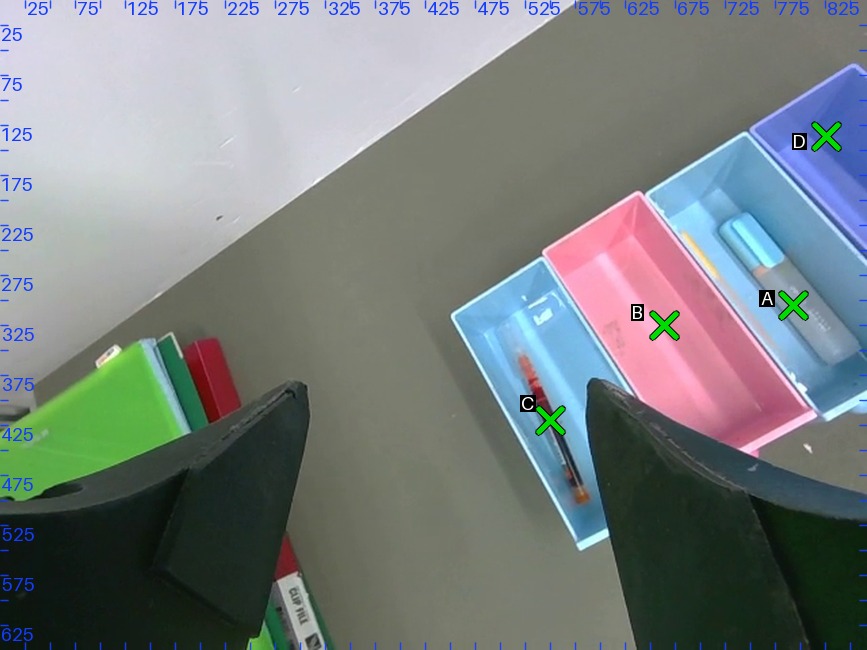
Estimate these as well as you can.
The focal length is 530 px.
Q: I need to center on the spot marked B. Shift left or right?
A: right
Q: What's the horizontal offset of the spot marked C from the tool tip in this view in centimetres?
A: 7.8 centimeters right
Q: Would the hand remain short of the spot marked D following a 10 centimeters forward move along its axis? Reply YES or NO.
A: YES
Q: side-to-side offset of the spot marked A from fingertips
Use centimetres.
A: 23.6 centimeters right
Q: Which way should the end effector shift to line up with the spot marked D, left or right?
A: right
